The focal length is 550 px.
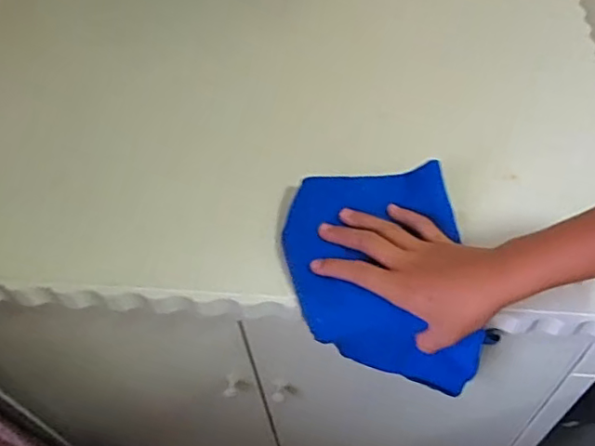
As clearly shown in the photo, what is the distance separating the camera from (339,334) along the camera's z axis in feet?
1.60

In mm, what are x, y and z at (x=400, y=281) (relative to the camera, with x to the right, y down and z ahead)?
(88, 50, 445)

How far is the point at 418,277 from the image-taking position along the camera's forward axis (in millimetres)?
437

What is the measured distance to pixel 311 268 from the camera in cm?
48.5

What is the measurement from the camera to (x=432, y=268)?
43.3cm

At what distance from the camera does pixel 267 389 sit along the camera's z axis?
2.297 feet

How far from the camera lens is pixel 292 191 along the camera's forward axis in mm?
557

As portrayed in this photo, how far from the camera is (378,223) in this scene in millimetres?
492

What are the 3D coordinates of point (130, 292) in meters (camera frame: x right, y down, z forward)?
(-0.139, 0.063, 0.493)

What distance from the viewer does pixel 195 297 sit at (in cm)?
48.7

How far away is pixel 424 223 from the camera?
1.615ft

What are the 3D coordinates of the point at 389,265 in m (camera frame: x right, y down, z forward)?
(0.081, 0.038, 0.458)
